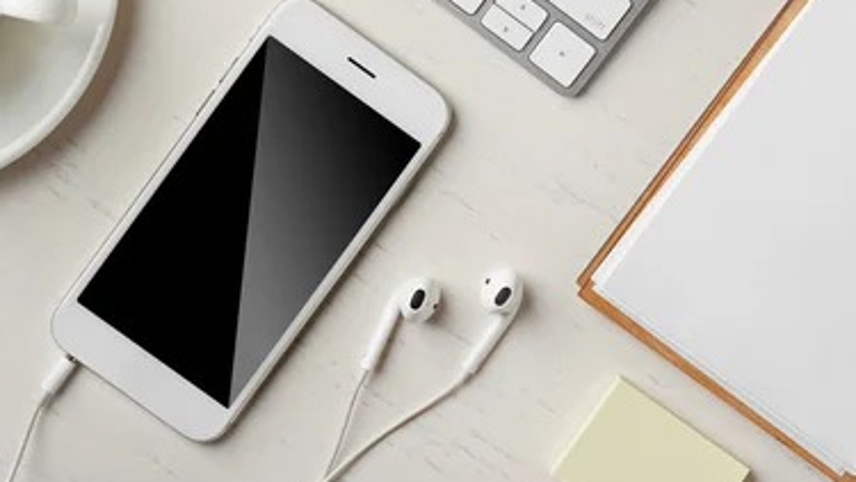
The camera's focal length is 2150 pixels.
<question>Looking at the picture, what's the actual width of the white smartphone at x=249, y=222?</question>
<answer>About 6.6 cm across.</answer>
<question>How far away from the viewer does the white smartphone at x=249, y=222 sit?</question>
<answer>That's 67.9 cm.</answer>
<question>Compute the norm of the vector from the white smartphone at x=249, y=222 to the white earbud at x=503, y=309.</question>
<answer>Best guess: 8.5 cm.</answer>
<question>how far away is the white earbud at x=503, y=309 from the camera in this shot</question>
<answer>Its depth is about 67.5 cm.</answer>
